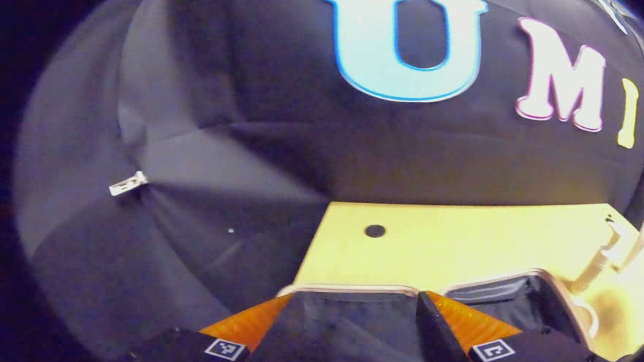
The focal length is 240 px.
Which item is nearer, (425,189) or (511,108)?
(511,108)

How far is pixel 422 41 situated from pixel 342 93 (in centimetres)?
20.2

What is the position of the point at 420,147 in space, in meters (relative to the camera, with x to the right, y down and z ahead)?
(0.211, -0.086, 0.469)

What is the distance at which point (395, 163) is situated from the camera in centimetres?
50.5

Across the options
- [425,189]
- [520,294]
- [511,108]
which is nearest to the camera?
[520,294]

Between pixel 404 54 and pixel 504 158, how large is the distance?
35.4 centimetres

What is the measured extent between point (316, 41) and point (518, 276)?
2.056 feet

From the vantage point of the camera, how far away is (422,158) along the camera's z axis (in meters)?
0.48

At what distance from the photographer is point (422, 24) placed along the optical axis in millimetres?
320

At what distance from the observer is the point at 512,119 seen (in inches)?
14.62

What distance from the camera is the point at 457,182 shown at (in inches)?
19.48

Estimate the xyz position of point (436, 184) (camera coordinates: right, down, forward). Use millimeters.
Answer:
(271, 7, 511)

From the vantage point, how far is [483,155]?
439 mm

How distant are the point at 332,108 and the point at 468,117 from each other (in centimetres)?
28.7

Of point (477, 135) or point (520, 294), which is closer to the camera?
point (520, 294)

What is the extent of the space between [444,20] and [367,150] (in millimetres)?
366

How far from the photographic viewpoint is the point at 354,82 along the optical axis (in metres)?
0.42

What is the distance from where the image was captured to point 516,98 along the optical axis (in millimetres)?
342

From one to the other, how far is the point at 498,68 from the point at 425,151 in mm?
276

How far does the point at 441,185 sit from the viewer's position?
508 mm

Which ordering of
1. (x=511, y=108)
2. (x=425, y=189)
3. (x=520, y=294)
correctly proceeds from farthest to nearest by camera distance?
(x=425, y=189) → (x=511, y=108) → (x=520, y=294)

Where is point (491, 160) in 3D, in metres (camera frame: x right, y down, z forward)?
(0.391, -0.061, 0.439)

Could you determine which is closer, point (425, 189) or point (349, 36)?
point (349, 36)
